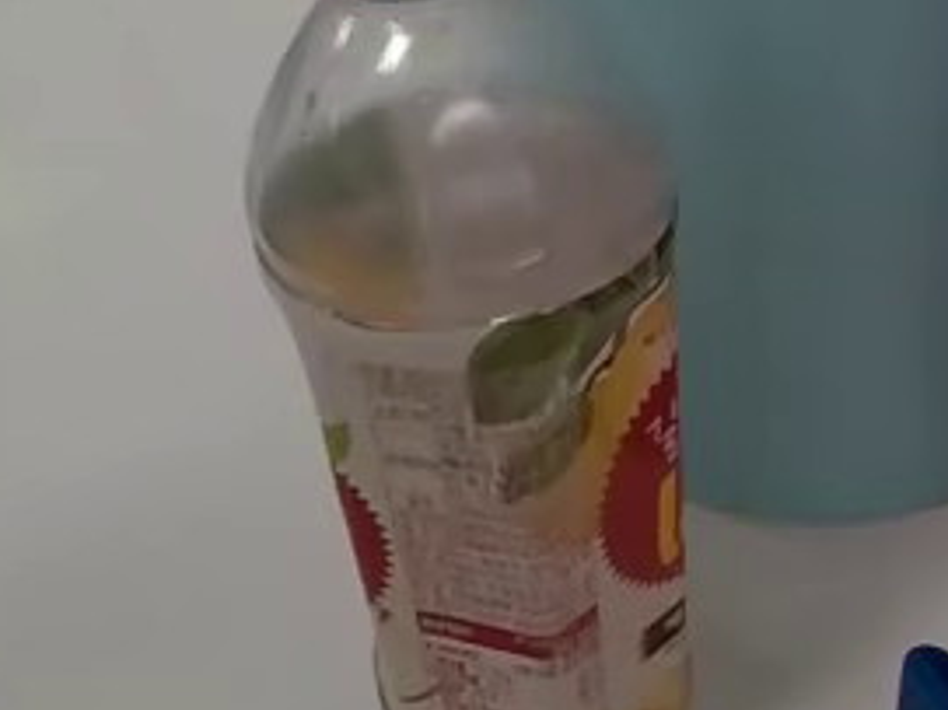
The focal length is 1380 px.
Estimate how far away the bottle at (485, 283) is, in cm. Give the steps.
Actual size ≈ 5.9 cm
Edge pixels: (296, 337), (673, 231)
Apparent size = √((673 − 296)² + (337 − 231)²) = 392 px
Depth = focal length × actual size / apparent size = 1380 × 5.9 / 392 = 20.8 cm
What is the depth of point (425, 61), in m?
0.188
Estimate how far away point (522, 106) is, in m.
0.190
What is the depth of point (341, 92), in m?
0.193
